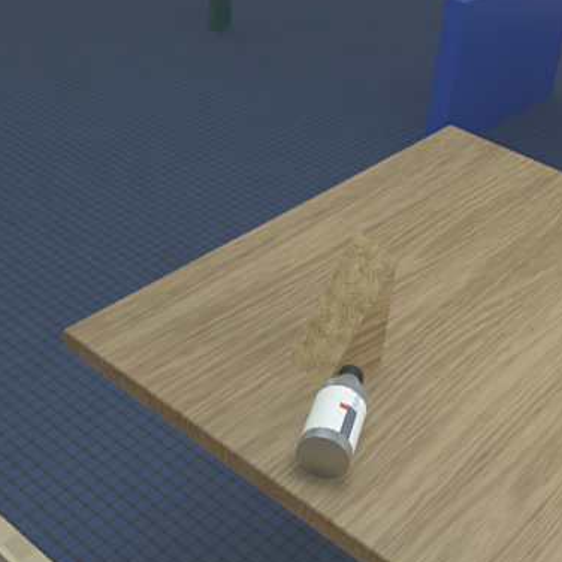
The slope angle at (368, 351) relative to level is 90 degrees.
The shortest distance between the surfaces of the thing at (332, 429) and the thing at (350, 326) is 0.8 cm.
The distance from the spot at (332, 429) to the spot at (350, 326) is 16.0 cm.
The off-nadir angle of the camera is 54 degrees.
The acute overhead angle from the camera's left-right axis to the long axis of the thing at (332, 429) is 74 degrees.
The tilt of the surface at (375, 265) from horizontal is 60 degrees.
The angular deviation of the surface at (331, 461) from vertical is 0 degrees.
